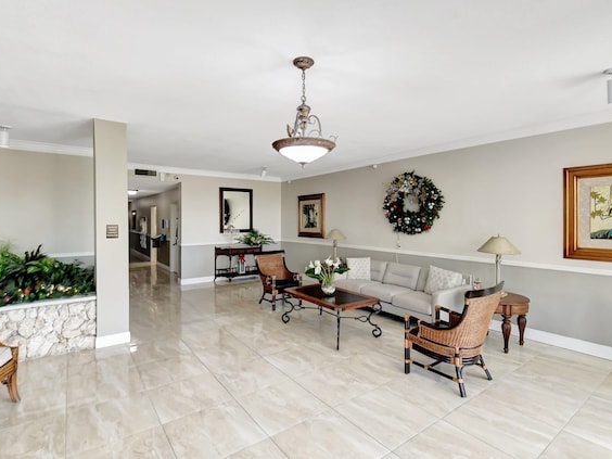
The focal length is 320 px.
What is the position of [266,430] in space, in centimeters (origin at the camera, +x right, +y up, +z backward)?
(-29, -146, -231)

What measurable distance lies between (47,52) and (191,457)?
2.97m

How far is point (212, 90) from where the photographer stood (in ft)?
9.70

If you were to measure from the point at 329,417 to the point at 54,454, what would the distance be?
6.15 feet

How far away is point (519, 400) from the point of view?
2.78 metres

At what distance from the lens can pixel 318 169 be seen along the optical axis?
7.34m

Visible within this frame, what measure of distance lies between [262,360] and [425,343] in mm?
1697

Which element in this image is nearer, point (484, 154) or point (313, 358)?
point (313, 358)

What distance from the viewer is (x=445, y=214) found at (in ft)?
16.7

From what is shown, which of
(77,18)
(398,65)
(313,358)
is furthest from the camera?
(313,358)

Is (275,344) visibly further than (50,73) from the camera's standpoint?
Yes

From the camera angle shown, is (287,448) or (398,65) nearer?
(287,448)

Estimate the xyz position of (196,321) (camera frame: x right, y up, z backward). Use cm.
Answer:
(-164, -138, -471)

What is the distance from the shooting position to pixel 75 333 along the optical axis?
3.64m

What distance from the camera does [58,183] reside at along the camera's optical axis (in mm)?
5145

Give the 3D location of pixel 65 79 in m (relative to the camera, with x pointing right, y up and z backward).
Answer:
(-2.07, 1.29, -2.68)

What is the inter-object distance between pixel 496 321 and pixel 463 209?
5.36ft

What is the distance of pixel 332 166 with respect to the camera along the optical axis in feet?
22.8

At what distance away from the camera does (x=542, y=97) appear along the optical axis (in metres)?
3.18

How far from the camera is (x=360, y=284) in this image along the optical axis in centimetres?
529

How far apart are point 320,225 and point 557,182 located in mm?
4476

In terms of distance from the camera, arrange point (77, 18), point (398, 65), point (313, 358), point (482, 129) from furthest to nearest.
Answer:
point (482, 129) → point (313, 358) → point (398, 65) → point (77, 18)

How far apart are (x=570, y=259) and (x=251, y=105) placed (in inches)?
162
